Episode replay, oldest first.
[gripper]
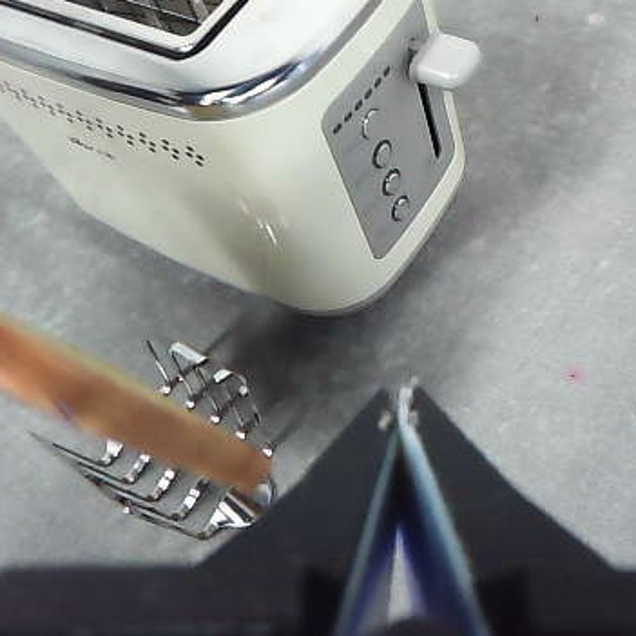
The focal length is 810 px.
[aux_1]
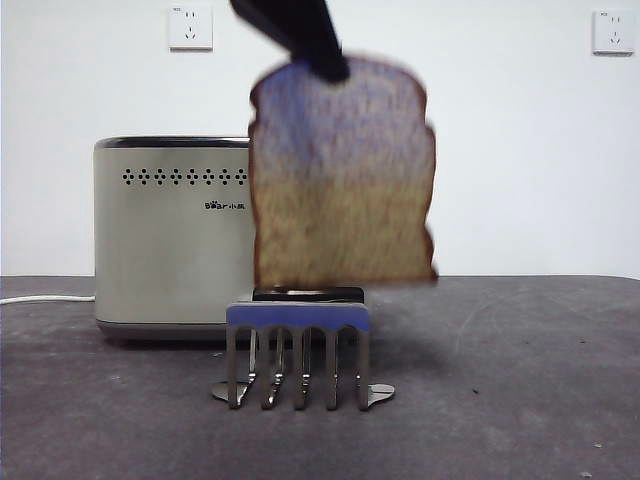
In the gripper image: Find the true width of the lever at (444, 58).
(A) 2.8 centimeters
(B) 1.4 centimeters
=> A
